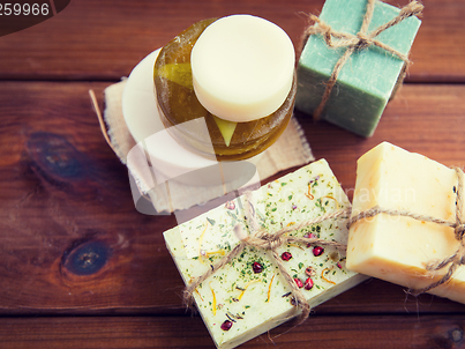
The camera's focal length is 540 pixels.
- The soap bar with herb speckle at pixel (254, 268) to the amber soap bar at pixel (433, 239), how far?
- ~3.0 inches
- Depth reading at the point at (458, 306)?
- ~10.4 inches
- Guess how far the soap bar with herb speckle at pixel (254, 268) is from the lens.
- ~9.2 inches
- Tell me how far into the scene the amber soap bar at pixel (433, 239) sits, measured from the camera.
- ~9.0 inches
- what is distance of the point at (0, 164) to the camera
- ~10.8 inches
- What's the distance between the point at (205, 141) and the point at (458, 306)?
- ~5.8 inches
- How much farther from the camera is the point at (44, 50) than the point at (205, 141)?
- ~2.6 inches
